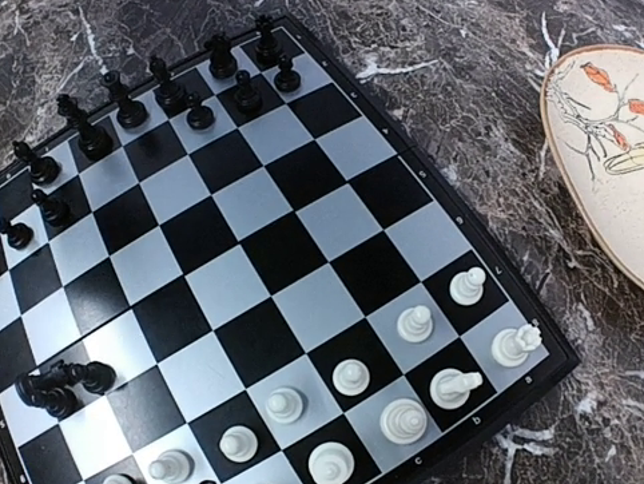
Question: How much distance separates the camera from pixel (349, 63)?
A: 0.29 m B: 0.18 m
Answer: A

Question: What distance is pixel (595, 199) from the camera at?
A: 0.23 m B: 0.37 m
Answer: A

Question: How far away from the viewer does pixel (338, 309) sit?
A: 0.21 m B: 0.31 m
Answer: A

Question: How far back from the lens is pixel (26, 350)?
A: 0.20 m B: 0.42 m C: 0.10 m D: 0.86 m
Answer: A

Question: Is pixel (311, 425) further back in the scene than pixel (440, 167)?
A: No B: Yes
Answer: A

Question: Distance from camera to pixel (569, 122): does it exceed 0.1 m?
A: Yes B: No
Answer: A

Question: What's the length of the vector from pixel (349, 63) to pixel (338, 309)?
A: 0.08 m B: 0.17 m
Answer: B

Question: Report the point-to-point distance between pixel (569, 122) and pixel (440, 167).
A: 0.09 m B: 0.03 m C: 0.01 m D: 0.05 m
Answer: A

